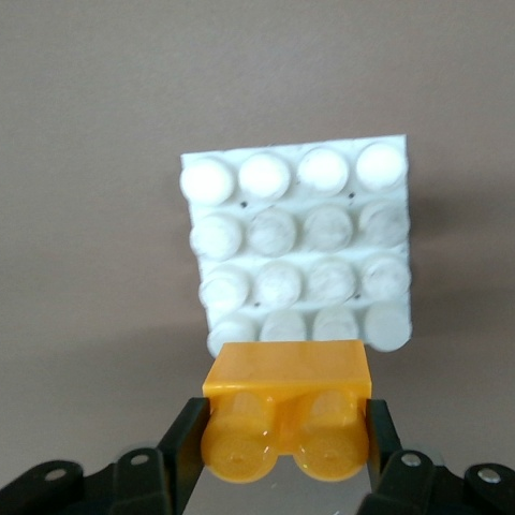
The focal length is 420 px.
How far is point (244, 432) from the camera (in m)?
0.138
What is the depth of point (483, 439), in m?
0.303
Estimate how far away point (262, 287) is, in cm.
24.7
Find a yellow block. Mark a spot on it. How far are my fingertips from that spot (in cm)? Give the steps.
Where the fingertips would meet: at (287, 419), depth ≈ 16.4 cm
Yellow block: at (285, 406), depth ≈ 15.2 cm
Forward = object depth − fingertip depth = 15.2 − 16.4 = -1.2 cm
Right of the fingertips ≈ 0.0 cm
Down from the fingertips ≈ -1.0 cm
Distance = √(forward² + right² + down²) = √((-1.2)² + 0.0² + (-1.0)²) = 1.6 cm
